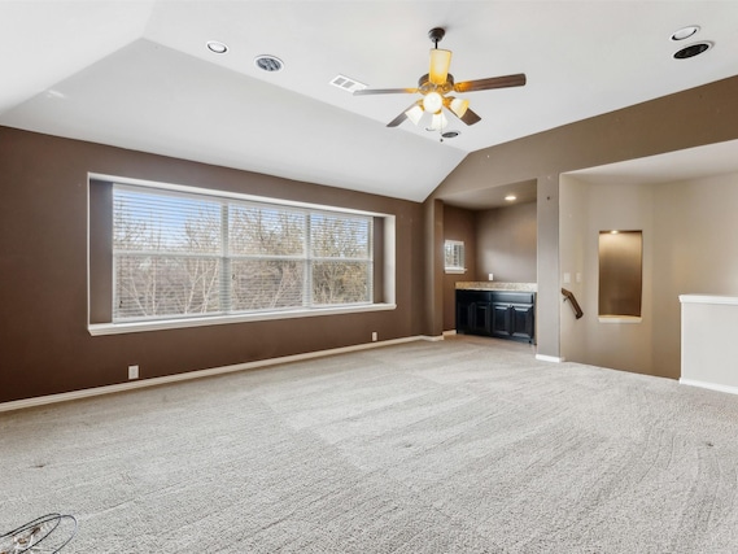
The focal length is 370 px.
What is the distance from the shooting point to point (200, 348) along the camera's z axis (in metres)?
4.35

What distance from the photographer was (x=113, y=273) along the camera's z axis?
391 cm

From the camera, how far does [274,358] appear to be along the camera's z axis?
16.5 ft

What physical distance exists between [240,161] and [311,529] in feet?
13.3

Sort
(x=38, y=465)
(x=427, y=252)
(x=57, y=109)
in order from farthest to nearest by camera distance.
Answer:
1. (x=427, y=252)
2. (x=57, y=109)
3. (x=38, y=465)

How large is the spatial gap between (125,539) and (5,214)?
10.4ft

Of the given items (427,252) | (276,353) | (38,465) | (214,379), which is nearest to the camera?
(38,465)

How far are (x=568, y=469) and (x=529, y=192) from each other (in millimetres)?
4743

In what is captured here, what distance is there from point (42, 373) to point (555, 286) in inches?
233

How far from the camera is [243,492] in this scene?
2.07m

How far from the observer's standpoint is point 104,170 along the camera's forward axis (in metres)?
3.73

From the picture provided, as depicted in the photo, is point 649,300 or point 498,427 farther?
point 649,300

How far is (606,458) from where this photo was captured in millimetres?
2462

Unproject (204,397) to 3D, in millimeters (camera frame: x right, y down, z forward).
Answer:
(-1643, 1203, 3631)

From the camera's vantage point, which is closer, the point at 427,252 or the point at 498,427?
the point at 498,427

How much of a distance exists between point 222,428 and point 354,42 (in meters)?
3.29

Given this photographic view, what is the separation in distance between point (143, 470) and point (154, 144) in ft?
10.6

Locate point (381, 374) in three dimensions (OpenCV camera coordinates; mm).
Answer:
(156, 1197, 4506)

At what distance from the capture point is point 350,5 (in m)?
2.56

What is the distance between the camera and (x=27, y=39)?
230 cm

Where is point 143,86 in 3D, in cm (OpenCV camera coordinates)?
(-204, -172, 328)

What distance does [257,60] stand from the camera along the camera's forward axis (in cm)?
321

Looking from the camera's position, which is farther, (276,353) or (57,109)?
(276,353)
